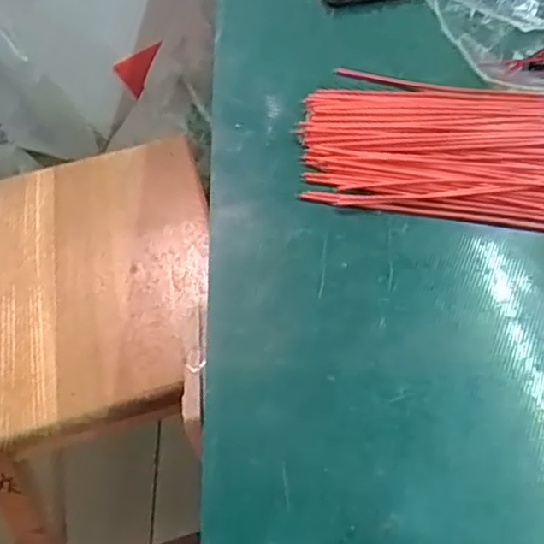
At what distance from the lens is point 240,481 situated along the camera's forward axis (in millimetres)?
255

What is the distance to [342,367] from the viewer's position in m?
0.292

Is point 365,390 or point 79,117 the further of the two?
point 79,117

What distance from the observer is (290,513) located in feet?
0.810

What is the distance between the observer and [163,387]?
547 millimetres

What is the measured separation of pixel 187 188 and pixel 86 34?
79.8 centimetres

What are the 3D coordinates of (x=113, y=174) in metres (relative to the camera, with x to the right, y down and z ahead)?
(-0.179, -0.109, 0.763)

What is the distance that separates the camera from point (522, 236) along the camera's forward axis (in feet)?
1.103

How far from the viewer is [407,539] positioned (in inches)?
9.47

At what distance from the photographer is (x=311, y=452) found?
265mm

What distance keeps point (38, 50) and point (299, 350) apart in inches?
51.16

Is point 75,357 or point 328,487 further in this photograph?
point 75,357

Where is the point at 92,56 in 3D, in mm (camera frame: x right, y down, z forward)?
(-366, -441, 1398)

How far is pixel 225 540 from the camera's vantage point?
0.783ft

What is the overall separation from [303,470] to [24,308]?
45.5 centimetres

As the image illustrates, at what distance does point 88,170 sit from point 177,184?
12.1 centimetres

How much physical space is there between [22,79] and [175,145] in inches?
30.24

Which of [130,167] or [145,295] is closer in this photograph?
[145,295]

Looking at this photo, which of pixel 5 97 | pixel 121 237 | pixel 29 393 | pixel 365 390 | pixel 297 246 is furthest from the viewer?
pixel 5 97

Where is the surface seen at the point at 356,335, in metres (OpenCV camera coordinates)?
(0.039, 0.029, 0.304)

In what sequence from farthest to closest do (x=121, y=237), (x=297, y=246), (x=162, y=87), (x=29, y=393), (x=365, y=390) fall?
(x=162, y=87)
(x=121, y=237)
(x=29, y=393)
(x=297, y=246)
(x=365, y=390)

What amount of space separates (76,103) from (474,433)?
139.5 centimetres

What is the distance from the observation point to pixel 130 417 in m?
0.568
